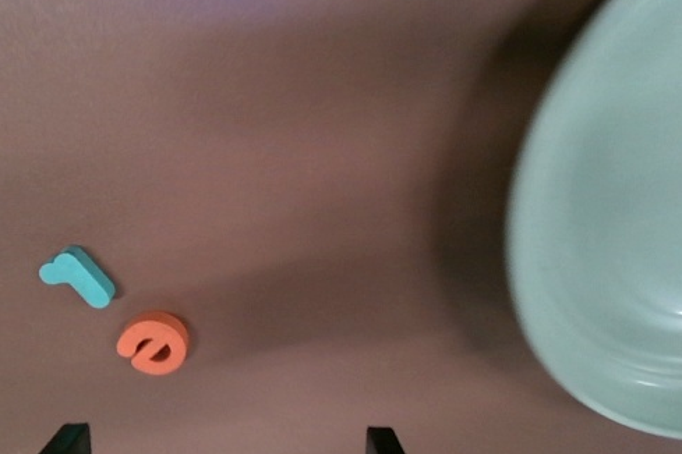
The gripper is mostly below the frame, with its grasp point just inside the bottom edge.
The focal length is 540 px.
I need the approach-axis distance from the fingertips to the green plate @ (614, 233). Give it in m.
0.034 m.

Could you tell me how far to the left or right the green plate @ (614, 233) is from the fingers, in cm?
Right: 13.5 cm.

